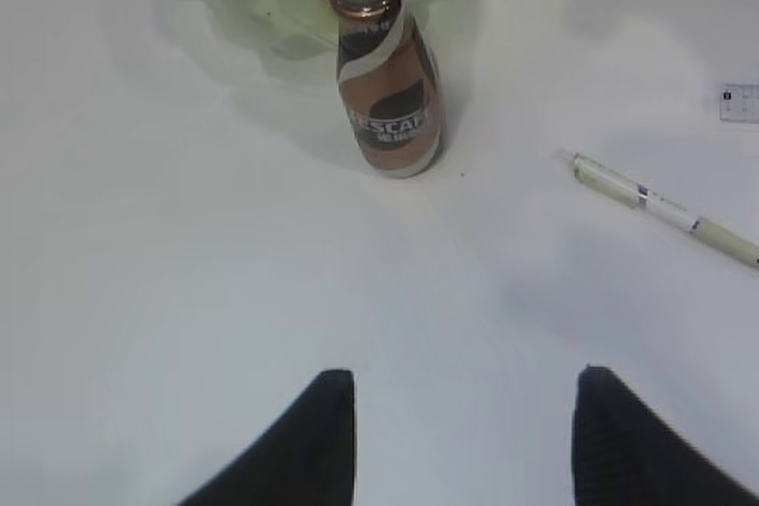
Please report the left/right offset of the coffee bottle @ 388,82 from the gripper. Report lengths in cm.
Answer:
left: 3.7 cm
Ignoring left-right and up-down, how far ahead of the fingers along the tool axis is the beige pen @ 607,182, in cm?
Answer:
around 30.7 cm
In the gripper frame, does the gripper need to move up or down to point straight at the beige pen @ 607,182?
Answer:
down
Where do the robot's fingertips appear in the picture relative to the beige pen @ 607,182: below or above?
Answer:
below
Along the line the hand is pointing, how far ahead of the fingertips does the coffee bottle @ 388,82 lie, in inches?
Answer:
around 10.5 in
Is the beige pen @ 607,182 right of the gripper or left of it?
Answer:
right
